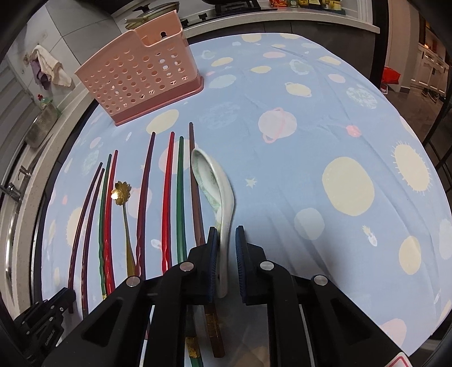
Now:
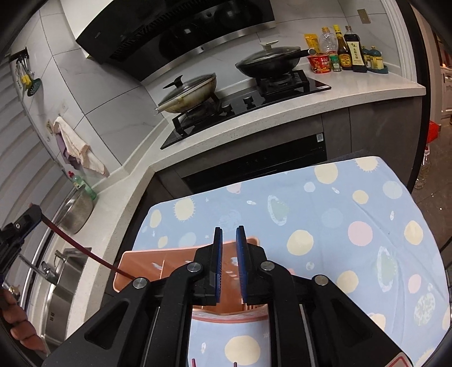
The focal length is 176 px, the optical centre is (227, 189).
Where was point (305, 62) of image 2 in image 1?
[264, 0]
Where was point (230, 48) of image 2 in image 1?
out of view
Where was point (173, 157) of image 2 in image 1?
hidden
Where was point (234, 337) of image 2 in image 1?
[157, 115]
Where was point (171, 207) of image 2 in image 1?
hidden
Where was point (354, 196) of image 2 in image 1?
[273, 45]
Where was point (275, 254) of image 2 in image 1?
[201, 68]
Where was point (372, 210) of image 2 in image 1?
[287, 49]
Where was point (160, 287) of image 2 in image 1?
on the gripper
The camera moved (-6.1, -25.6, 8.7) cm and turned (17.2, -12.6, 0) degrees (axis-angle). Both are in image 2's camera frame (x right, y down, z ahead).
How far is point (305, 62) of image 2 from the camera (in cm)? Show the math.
Match in image 1: (264, 0)
Lens distortion: too large to triangulate
Depth by eye ≈ 77.8 cm
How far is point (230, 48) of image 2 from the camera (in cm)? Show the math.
Match in image 1: out of view, so can't triangulate
Depth by eye ≈ 78.0 cm
